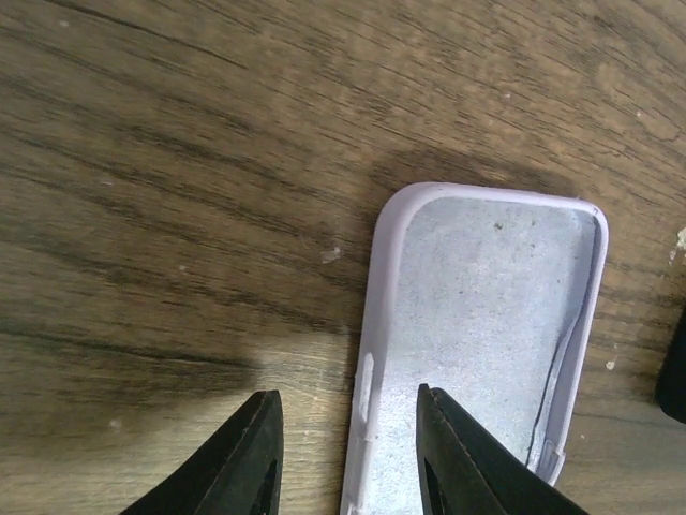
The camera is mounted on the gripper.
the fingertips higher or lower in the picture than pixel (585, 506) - higher
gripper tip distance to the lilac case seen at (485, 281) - 56 mm
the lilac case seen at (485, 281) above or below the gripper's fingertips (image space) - above
